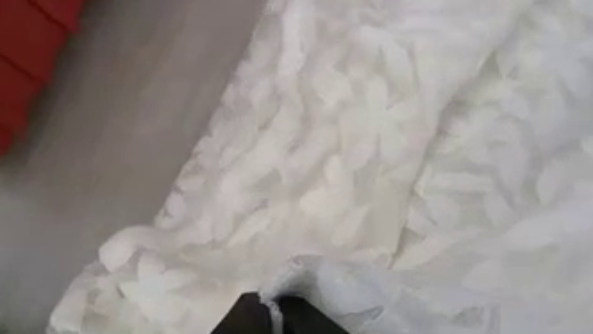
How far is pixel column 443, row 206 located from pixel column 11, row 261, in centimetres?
My estimate is 24 centimetres.
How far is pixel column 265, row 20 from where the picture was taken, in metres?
About 0.29 metres from the camera.
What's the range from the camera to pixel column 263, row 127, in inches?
It's roughly 10 inches from the lens.
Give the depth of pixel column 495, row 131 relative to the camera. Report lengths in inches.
Approximately 10 inches.
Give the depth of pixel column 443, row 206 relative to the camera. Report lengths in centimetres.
Roughly 24 centimetres.
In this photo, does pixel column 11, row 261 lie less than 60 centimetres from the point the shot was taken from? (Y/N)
Y
